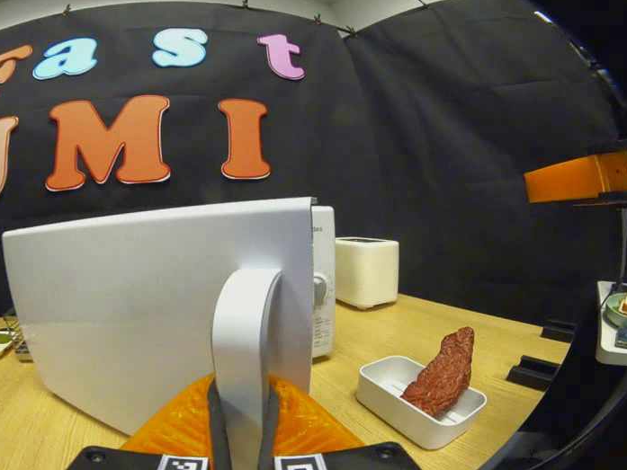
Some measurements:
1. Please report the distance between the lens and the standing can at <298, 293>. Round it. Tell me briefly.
I don't see any standing can in this image.
2. Say the depth of the spot at pixel <302, 452>. Round it. Tell me briefly.
I'd estimate 7 centimeters.
3. What's the camera depth reading for the microwave at <164, 302>? Round it. Tell me briefly.
Maybe 13 centimeters.
